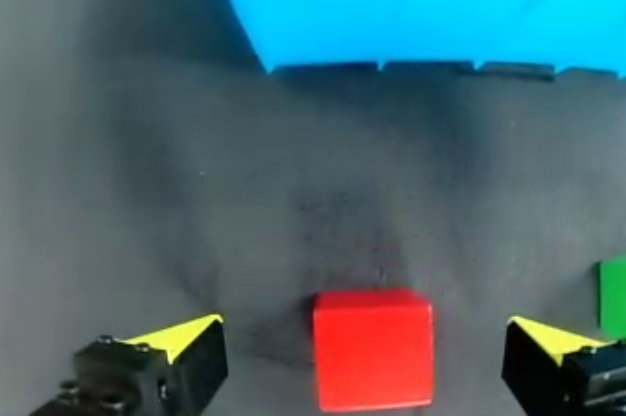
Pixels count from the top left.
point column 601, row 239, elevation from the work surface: 0 cm
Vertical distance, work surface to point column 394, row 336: 3 cm
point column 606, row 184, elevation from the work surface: 0 cm
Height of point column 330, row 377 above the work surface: 3 cm
